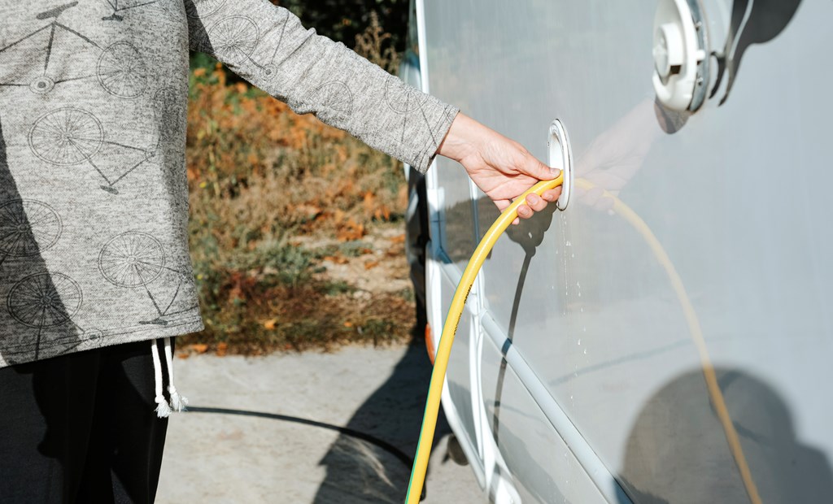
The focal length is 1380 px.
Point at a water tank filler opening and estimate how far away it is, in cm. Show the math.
Position in the image: (560, 159)
Opposite edges: (556, 119), (565, 208)
Span in pixels = √((565 - 556)² + (208 - 119)²) = 89 px
Actual span ≈ 10.5 cm
Depth = focal length × actual span / span in pixels = 1380 × 10.5 / 89 = 162.8 cm
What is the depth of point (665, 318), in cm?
134.9
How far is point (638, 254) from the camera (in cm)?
139.4
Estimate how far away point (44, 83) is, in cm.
160.5
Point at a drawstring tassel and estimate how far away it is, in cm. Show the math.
Position in the image: (158, 375)
Opposite edges: (152, 340), (163, 417)
Span in pixels = √((163 - 152)² + (417 - 340)²) = 78 px
Actual span ≈ 9.9 cm
Depth = focal length × actual span / span in pixels = 1380 × 9.9 / 78 = 175.2 cm
